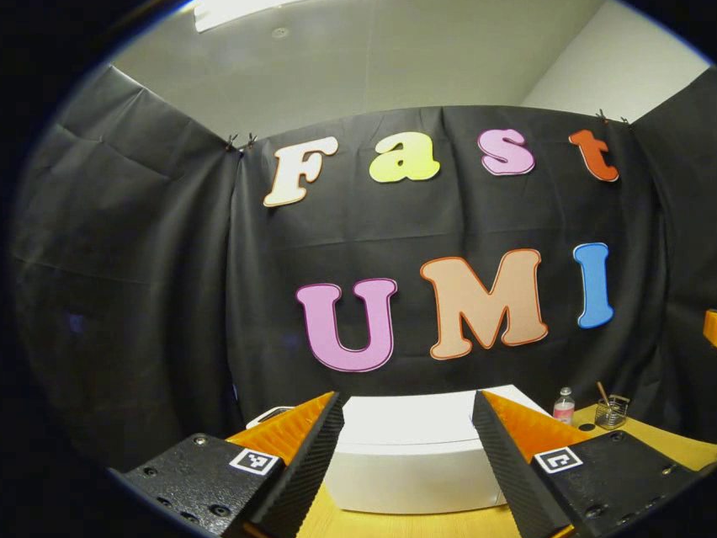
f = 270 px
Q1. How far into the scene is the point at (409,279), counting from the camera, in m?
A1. 0.711 meters.

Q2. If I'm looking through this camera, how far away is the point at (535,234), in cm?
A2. 63.7 centimeters.

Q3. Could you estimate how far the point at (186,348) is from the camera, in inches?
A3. 25.6 inches.

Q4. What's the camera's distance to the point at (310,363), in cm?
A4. 75.1 centimeters.

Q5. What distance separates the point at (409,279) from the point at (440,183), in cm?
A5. 34.9 centimeters.

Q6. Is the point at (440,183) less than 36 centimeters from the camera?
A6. No.

